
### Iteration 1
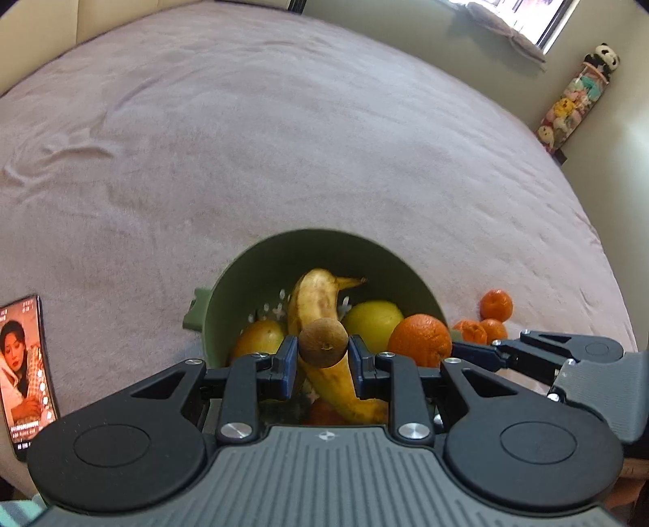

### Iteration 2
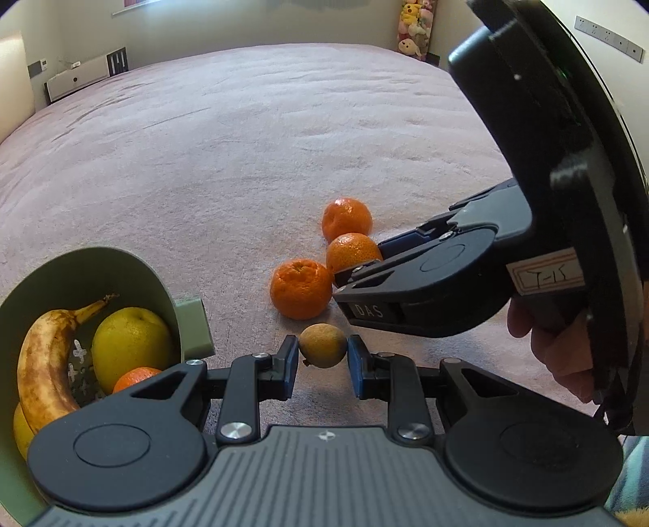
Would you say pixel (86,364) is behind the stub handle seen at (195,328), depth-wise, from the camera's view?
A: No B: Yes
B

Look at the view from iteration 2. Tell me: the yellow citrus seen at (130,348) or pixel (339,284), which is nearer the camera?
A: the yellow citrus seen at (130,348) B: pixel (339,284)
A

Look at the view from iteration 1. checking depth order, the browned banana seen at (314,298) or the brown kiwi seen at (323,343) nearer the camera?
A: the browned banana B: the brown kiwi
B

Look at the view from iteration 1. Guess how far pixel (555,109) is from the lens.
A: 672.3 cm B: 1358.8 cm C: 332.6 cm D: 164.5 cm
D

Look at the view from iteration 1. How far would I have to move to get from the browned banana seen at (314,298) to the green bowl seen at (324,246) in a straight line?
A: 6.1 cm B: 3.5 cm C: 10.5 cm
A

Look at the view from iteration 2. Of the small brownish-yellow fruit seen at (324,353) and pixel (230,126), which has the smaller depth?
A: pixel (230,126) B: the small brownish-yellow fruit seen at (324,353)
B

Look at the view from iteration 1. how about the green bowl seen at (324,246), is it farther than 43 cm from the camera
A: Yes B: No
B

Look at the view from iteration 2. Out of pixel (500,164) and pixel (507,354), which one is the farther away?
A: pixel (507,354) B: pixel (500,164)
B

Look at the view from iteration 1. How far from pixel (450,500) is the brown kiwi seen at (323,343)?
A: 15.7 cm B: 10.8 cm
B

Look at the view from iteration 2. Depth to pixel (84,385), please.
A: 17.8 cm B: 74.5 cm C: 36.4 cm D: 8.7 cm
A

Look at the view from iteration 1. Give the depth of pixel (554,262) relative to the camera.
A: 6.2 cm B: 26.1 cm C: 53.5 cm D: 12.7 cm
C

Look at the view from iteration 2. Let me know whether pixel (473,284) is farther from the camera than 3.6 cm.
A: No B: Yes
B

